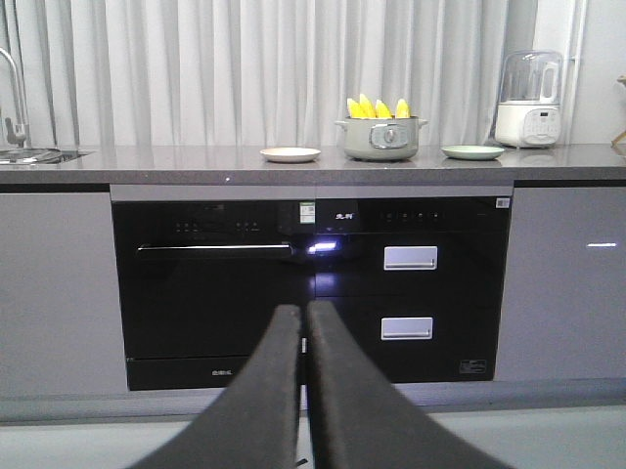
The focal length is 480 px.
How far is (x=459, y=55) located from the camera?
1972 millimetres

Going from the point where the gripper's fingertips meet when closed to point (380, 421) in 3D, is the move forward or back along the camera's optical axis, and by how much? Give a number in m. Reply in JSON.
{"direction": "back", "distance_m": 0.052}

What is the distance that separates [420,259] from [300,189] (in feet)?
1.417

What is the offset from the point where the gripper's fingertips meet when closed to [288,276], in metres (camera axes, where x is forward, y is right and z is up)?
(1.358, -0.047, -0.163)

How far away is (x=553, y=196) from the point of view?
146.4 centimetres

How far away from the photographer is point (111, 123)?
1.982 metres

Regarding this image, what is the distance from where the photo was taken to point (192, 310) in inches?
58.37

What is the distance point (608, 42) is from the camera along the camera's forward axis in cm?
197.2

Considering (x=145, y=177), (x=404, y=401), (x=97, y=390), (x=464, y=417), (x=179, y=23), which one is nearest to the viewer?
(x=404, y=401)

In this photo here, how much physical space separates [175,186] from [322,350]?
53.29 inches

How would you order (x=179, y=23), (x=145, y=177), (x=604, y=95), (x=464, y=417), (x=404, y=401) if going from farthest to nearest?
(x=604, y=95), (x=179, y=23), (x=464, y=417), (x=145, y=177), (x=404, y=401)

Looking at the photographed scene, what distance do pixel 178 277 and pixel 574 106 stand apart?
1.723m

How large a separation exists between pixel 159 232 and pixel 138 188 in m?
0.141

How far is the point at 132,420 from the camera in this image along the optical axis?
1.566 metres

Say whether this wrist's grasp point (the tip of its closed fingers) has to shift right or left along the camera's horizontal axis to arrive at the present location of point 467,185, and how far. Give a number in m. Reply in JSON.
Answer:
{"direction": "right", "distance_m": 0.483}

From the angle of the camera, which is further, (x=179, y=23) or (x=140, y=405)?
(x=179, y=23)

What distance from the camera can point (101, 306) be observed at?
4.672ft

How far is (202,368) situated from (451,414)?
830mm

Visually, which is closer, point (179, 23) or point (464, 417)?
point (464, 417)

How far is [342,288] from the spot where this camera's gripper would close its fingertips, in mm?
1405

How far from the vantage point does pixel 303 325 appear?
0.340ft

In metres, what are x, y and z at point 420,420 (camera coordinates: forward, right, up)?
(0.070, 0.017, -0.030)

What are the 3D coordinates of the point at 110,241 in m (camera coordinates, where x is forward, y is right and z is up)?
(1.410, -0.560, -0.084)

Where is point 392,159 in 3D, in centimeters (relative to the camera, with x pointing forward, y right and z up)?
(151.6, 27.9, 16.7)

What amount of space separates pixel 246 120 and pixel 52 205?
0.863 meters

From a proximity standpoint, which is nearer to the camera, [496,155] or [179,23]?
[496,155]

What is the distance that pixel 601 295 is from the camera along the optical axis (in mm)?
1560
